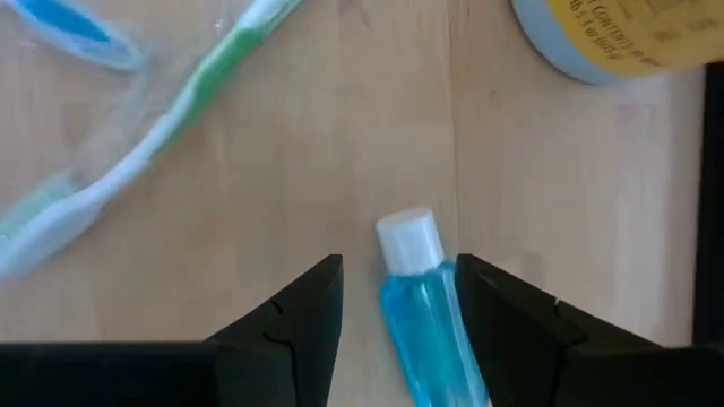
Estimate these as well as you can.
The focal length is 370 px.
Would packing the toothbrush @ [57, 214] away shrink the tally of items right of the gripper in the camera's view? No.
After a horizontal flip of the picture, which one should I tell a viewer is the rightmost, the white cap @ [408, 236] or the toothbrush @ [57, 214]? The toothbrush.
